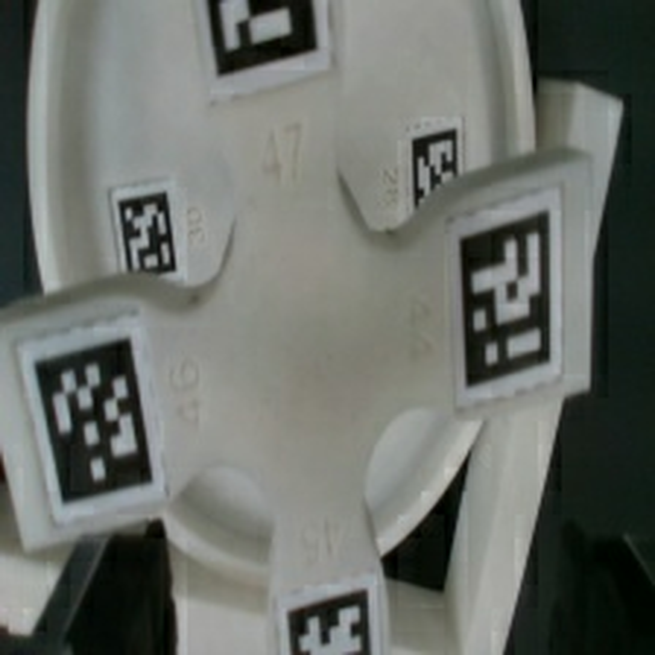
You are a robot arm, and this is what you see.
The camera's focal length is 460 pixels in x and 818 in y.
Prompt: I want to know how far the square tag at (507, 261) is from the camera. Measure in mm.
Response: 99 millimeters

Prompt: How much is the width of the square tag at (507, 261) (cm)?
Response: 2.4 centimeters

